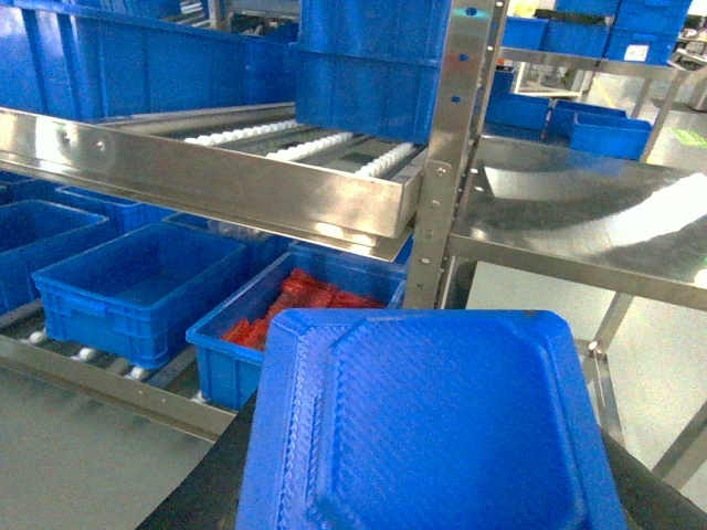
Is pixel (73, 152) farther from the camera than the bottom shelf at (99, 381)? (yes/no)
no
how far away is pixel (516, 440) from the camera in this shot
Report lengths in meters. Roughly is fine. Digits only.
0.06
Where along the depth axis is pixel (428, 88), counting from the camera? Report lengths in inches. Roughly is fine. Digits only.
36
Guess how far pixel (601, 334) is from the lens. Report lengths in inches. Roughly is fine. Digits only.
54
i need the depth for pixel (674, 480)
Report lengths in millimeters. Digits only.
854
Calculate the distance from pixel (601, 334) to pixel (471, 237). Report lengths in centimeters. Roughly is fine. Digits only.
91
